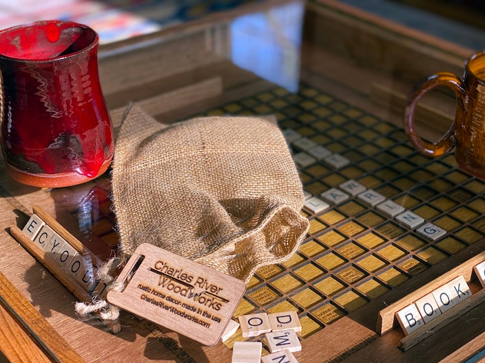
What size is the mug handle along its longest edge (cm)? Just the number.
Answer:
6.6
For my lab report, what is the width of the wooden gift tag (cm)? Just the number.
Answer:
4.5
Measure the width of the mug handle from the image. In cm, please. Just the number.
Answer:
4.1
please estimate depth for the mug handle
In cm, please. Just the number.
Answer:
75.9
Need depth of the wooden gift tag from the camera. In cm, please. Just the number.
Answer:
60.6
